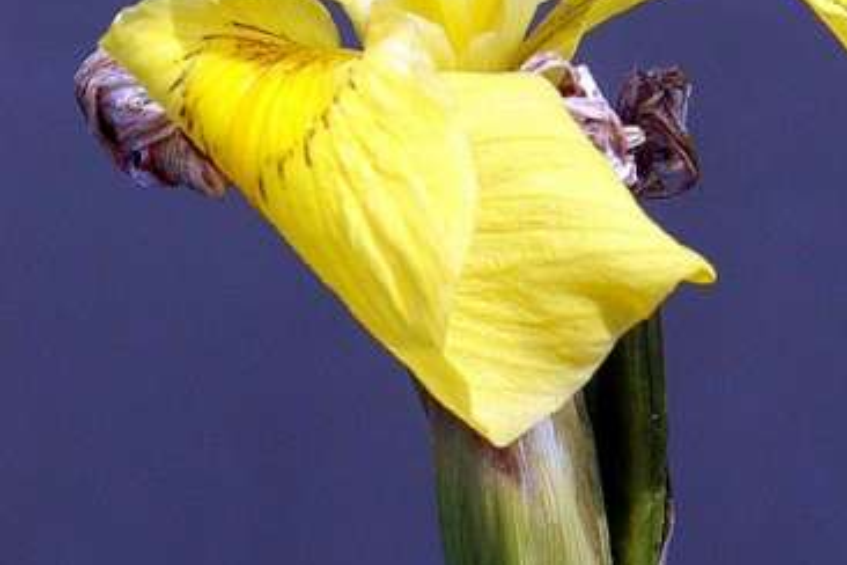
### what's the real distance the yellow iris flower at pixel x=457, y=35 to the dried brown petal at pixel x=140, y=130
33 millimeters

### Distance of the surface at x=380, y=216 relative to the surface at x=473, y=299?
11 millimeters

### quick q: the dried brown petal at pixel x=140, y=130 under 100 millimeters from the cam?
no

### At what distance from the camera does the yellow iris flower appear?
345 millimeters

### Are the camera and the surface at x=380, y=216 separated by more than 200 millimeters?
yes

